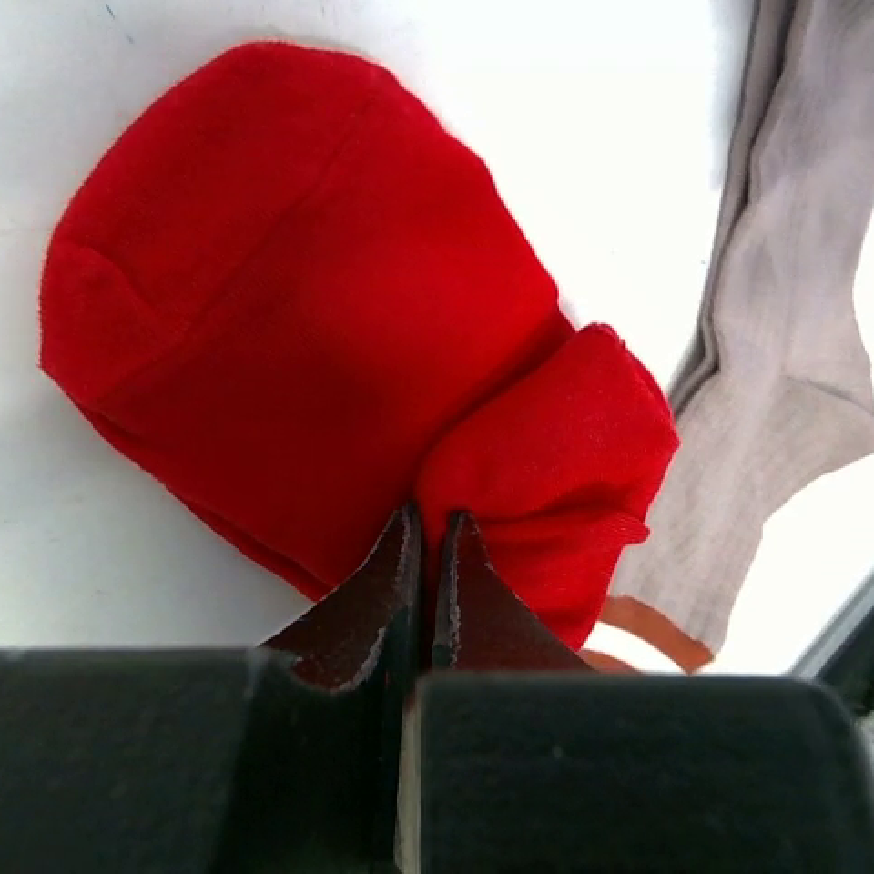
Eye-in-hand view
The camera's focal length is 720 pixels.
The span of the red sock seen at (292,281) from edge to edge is 3.0 inches.
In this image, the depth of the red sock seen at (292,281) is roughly 4.9 inches.
